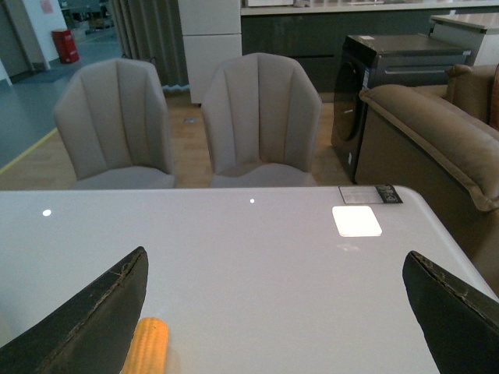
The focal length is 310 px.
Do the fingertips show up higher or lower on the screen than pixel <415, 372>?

higher

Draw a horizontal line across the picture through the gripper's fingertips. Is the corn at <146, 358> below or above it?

below

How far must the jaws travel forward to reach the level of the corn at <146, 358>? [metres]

0.14

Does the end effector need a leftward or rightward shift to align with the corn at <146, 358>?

left

